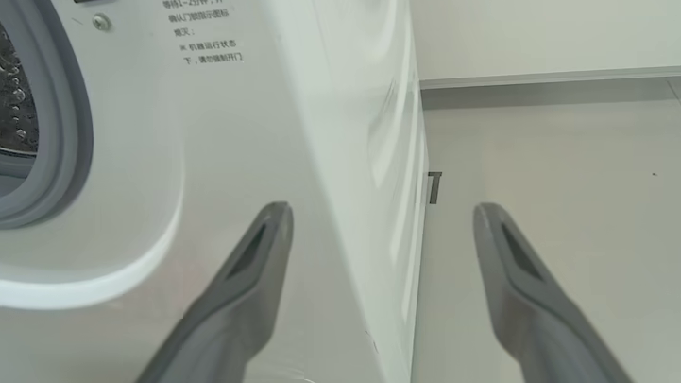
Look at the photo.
<question>Please compute the straight-line distance between the point at x=389, y=170 and the point at x=171, y=250. Measure in mm. No need to be exact.</question>
<answer>189 mm</answer>
<question>What's the depth to the point at x=676, y=128? Measure in mm. No need to be exact.</question>
<answer>724 mm</answer>
<question>Along the viewing direction, how far away is the point at x=93, y=18? Measure in mm. No need to be exact.</question>
<answer>216 mm</answer>
<question>Work out how far the point at x=523, y=111 is from the point at x=403, y=45. Measure in mm. No need to be exact.</question>
<answer>441 mm</answer>
